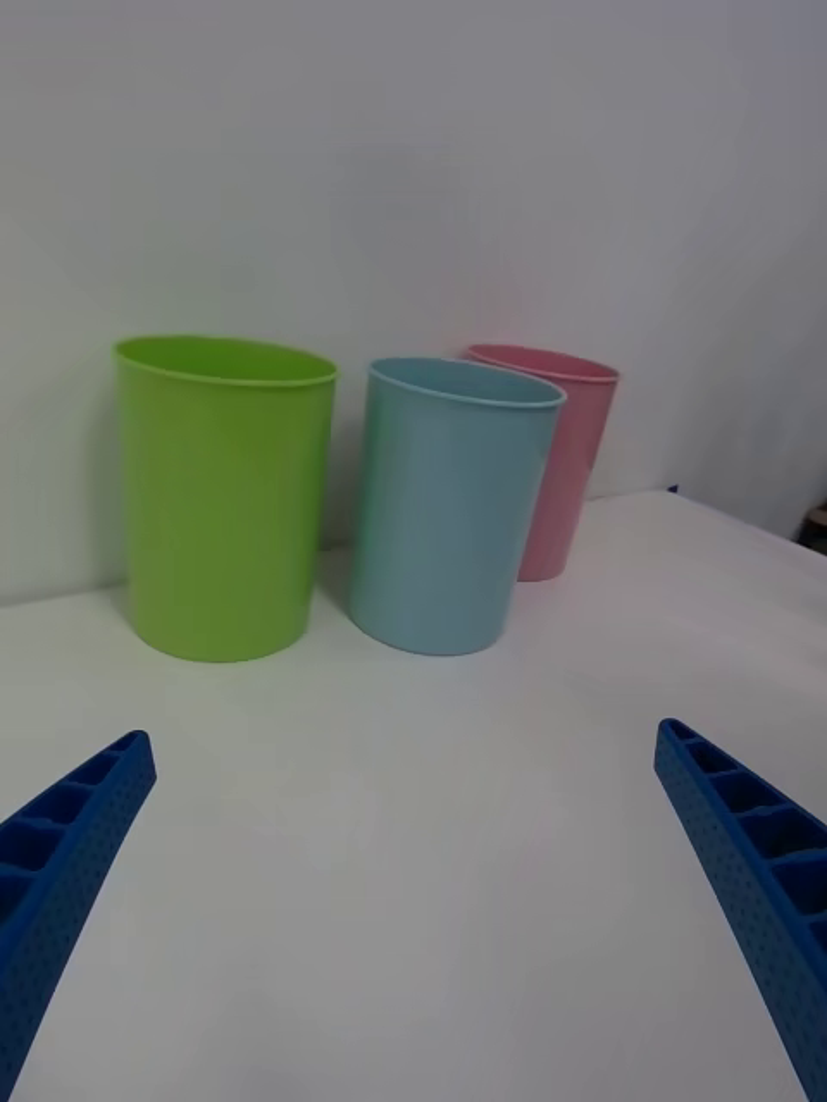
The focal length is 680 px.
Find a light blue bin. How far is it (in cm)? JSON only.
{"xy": [453, 505], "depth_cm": 49.4}
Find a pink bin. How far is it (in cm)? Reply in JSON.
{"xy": [567, 453], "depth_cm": 63.3}
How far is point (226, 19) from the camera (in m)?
0.449
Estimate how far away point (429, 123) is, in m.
0.568
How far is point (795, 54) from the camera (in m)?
0.803
